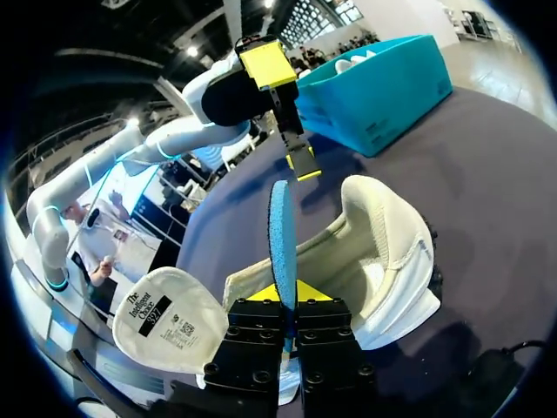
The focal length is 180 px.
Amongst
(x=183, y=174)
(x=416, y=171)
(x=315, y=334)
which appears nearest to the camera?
(x=315, y=334)

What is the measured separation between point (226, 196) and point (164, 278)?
0.547m

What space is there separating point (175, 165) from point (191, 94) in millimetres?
4788

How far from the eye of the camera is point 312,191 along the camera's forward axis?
308 millimetres

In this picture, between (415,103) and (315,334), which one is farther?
(415,103)

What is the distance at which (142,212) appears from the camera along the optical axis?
208.8 centimetres

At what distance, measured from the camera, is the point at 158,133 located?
0.356m

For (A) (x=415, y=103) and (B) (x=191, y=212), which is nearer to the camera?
(A) (x=415, y=103)

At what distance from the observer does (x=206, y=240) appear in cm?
49.4

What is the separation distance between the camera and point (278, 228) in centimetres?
7.6

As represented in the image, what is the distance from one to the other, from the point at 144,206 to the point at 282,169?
2868 mm

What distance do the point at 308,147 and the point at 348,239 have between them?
0.106m

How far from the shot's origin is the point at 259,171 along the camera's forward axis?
531mm

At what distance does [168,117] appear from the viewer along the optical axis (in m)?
4.992

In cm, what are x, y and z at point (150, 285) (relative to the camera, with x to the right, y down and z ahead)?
(-9.0, 4.5, 8.5)

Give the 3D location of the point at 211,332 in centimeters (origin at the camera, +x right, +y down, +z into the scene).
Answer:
(-6.0, 9.0, 10.9)

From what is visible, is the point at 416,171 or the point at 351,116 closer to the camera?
the point at 416,171

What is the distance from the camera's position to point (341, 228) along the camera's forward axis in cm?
11.4

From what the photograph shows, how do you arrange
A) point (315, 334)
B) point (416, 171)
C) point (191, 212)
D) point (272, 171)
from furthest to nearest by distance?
point (191, 212) → point (272, 171) → point (416, 171) → point (315, 334)

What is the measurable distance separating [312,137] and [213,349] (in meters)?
0.475

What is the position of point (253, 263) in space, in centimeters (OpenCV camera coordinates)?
(-6.1, 8.1, 28.9)

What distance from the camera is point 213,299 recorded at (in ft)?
0.358

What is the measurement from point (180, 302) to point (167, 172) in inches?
187.25
